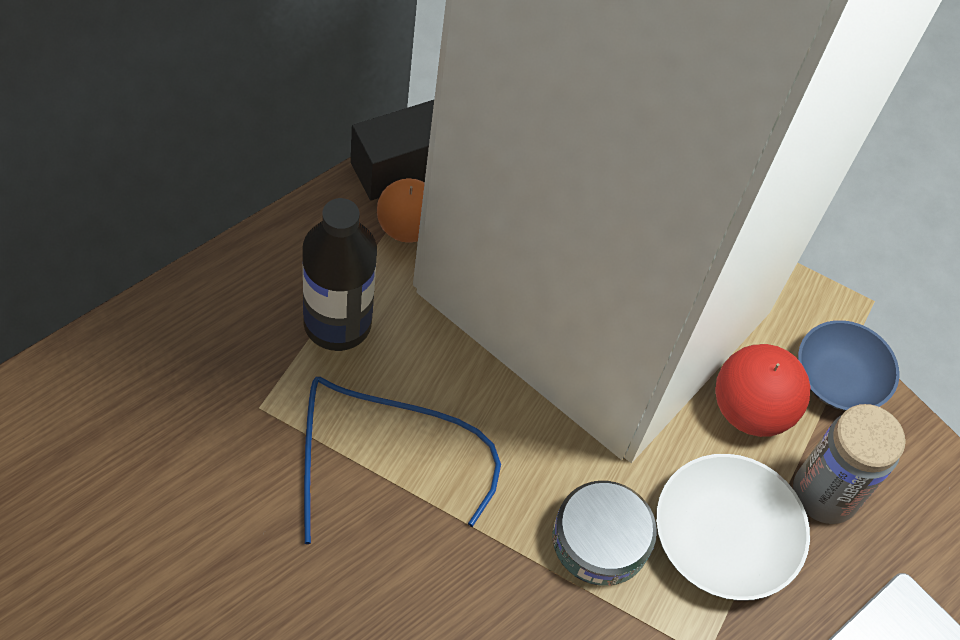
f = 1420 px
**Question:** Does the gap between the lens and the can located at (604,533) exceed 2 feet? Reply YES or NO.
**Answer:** YES

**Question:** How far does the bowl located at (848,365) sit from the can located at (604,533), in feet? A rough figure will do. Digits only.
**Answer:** 1

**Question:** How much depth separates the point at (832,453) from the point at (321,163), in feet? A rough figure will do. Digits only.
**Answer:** 2

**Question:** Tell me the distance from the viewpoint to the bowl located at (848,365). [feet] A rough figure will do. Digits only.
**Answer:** 4

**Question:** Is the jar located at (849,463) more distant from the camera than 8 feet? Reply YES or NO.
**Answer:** NO

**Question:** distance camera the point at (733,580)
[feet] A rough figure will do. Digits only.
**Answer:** 4

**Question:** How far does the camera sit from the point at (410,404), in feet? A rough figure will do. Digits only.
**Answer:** 4

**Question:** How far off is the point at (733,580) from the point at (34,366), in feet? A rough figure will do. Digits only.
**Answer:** 2

